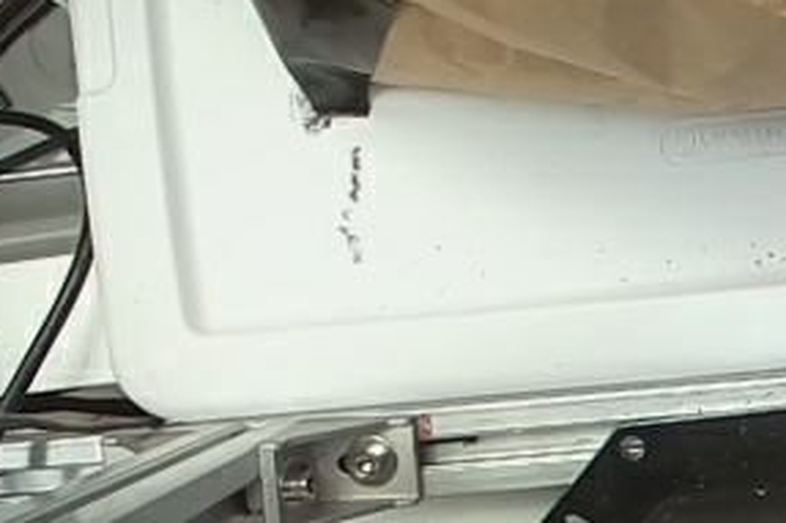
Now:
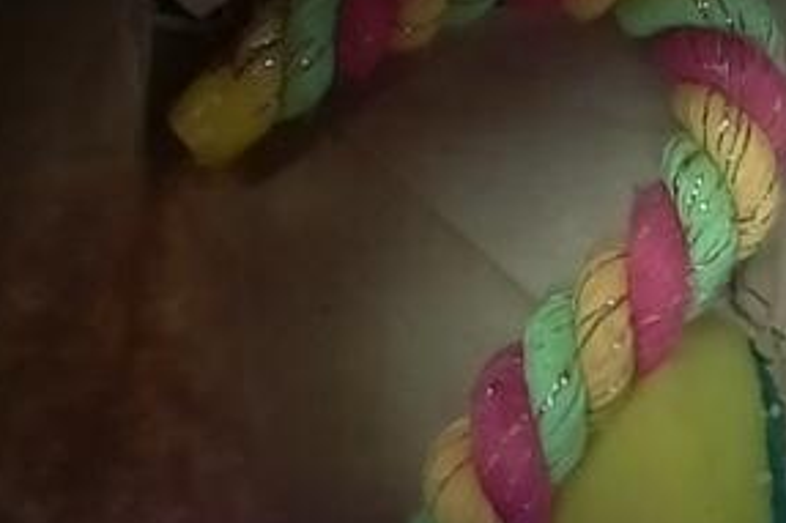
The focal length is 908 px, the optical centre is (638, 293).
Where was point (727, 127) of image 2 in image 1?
out of view
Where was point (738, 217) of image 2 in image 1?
out of view
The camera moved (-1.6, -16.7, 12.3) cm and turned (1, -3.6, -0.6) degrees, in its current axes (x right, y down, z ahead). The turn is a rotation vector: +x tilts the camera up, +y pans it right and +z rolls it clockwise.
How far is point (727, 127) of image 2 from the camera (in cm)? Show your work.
Same point in image 1: out of view, so can't triangulate
Estimated depth ≈ 12.6 cm
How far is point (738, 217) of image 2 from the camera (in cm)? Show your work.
Same point in image 1: out of view, so can't triangulate
Estimated depth ≈ 12.7 cm
